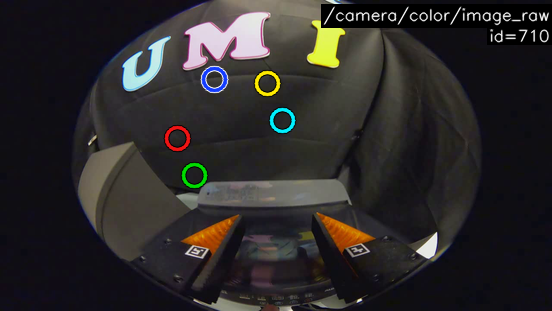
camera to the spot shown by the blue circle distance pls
35.2 centimetres
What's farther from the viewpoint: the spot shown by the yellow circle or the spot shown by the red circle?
the spot shown by the red circle
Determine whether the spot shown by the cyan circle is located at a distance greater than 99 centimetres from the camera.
nope
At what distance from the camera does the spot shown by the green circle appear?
62.2 centimetres
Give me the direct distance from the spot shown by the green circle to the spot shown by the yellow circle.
60.8 centimetres
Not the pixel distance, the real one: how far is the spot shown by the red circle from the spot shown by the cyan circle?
46.4 centimetres
